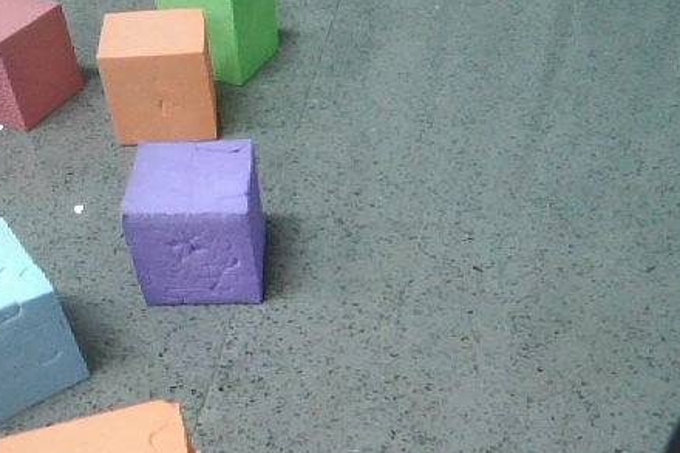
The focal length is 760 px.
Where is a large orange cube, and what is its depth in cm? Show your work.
Location: (153, 56)
Endpoints: (102, 81), (212, 72)
Span in pixels = sqrt((212 - 102)^2 + (81 - 72)^2) = 110 px
Physical span ≈ 6.5 cm
Depth = focal length * physical span / span in pixels = 760 * 6.5 / 110 = 44.9 cm
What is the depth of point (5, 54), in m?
0.463
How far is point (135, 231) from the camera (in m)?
0.355
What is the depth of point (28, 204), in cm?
44.7
